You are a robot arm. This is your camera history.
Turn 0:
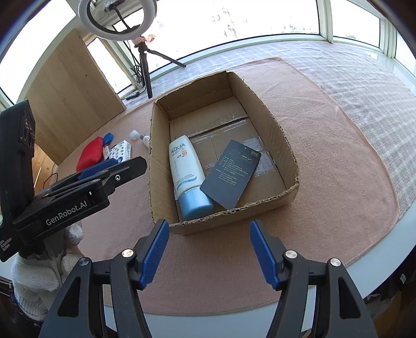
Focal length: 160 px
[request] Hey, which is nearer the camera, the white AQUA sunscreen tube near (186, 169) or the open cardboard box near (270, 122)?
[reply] the open cardboard box
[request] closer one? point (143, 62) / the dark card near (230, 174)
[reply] the dark card near (230, 174)
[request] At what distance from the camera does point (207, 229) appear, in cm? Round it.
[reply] 21 centimeters
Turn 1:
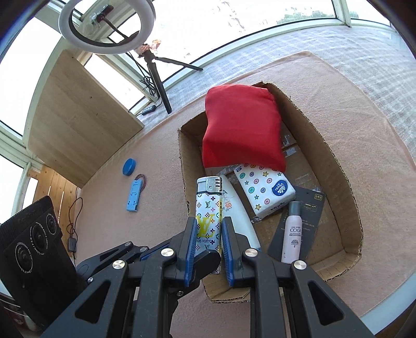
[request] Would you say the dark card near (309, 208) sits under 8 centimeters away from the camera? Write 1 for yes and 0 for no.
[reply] 0
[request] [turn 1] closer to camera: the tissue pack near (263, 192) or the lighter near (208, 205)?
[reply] the lighter
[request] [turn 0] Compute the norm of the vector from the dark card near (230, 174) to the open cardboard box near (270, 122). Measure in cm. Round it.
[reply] 9 centimeters
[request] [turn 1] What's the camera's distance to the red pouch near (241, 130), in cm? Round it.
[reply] 18 centimeters
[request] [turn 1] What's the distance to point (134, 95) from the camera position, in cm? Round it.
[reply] 51 centimeters
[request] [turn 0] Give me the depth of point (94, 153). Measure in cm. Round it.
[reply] 34 centimeters
